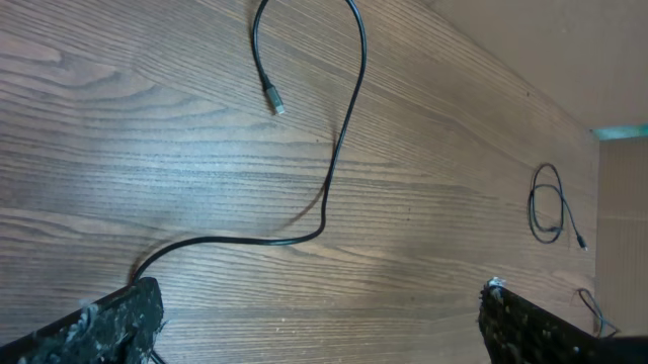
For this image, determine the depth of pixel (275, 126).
~13.9 inches
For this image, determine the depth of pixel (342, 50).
~16.0 inches
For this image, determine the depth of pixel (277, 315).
~13.6 inches
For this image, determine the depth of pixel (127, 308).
~3.1 inches
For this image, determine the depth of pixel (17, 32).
~9.4 inches
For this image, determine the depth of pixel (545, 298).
~27.1 inches
